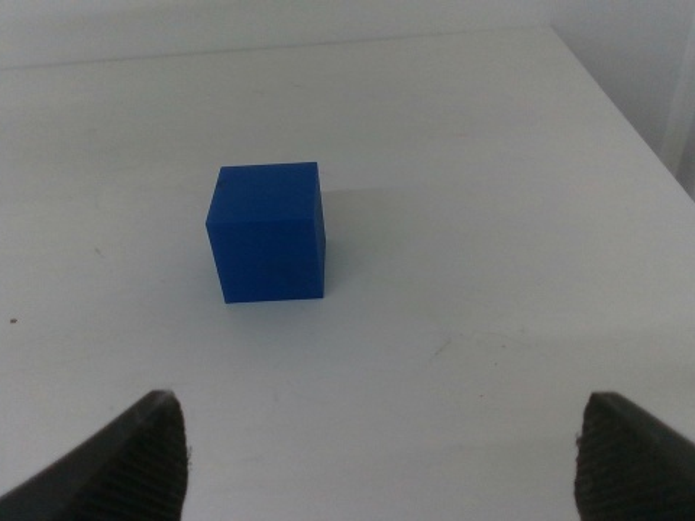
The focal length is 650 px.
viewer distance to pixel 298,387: 29 cm
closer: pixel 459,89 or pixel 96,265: pixel 96,265
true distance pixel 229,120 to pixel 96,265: 18 cm
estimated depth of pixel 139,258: 37 cm
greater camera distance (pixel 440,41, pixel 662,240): pixel 440,41
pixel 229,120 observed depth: 50 cm
